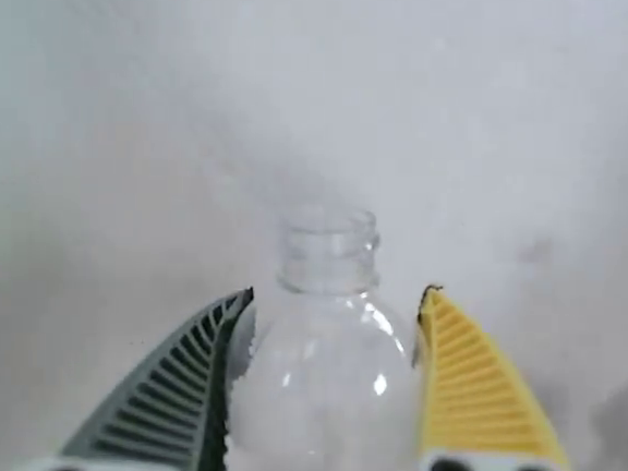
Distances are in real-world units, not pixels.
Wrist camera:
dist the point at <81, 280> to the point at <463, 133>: 7 inches.
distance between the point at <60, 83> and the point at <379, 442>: 7 inches.
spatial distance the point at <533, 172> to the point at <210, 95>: 6 inches.
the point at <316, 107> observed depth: 9 inches.
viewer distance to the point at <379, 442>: 4 inches.
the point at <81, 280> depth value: 7 inches.
